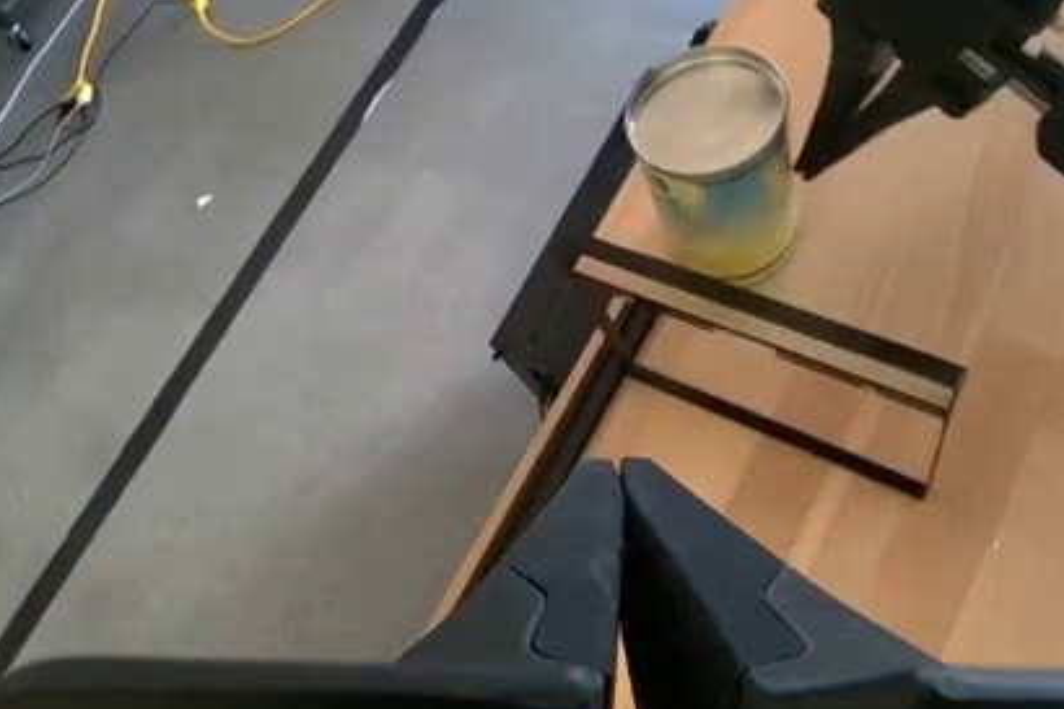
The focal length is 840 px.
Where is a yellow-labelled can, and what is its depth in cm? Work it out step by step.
Location: (709, 102)
Endpoints: (645, 170), (790, 157)
Apparent size = √((790 − 645)² + (170 − 157)²) = 146 px
Actual size ≈ 6.3 cm
Depth = focal length × actual size ÷ apparent size = 840 × 6.3 ÷ 146 = 36.2 cm
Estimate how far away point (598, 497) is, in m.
0.092
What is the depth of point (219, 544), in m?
1.683
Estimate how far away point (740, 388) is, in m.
0.554
